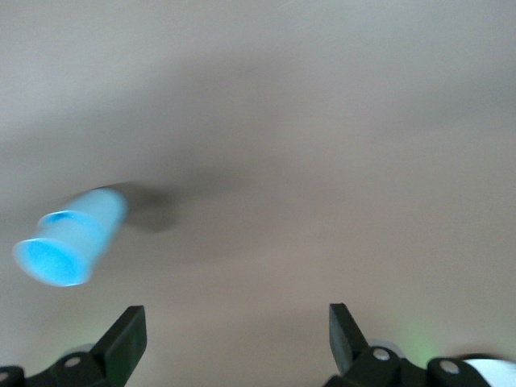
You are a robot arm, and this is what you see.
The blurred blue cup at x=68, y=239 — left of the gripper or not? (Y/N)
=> Y.
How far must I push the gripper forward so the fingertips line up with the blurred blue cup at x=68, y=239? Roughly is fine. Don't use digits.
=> Sixteen centimetres.
